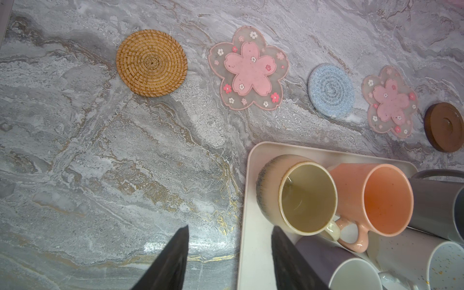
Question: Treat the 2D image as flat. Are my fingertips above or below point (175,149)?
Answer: In the 2D image, the fingertips are below point (175,149).

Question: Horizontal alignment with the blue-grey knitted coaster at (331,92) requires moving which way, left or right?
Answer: Confirmed: right.

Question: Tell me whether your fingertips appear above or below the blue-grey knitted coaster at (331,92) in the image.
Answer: The fingertips appear below the blue-grey knitted coaster at (331,92) in the image.

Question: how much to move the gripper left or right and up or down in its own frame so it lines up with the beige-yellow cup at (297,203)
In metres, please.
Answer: The sideways and vertical offset from the gripper's axis to the beige-yellow cup at (297,203) is 0.109 metres right and 0.110 metres down.

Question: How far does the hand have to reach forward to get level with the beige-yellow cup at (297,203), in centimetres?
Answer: 12.7 centimetres along the approach axis.

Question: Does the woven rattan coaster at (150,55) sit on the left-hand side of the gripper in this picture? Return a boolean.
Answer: true

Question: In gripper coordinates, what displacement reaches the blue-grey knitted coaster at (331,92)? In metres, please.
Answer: It's 0.209 metres right, 0.025 metres up and 0.273 metres forward.

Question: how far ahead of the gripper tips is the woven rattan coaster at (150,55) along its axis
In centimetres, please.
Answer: Approximately 23.8 centimetres.

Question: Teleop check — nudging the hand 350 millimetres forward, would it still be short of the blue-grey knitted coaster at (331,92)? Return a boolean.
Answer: false

